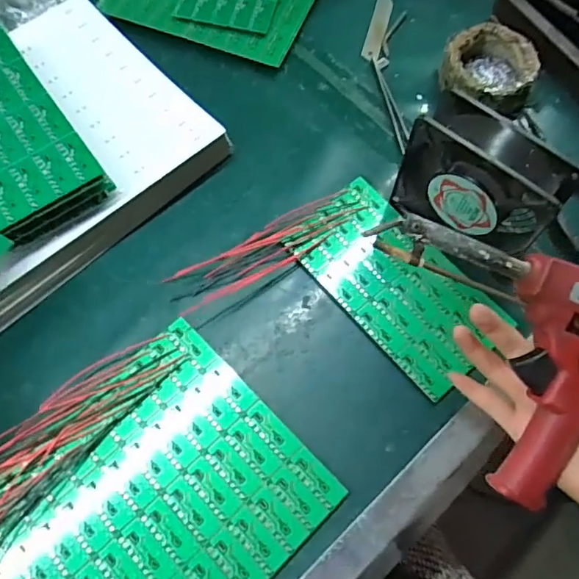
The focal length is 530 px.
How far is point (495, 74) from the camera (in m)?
0.505
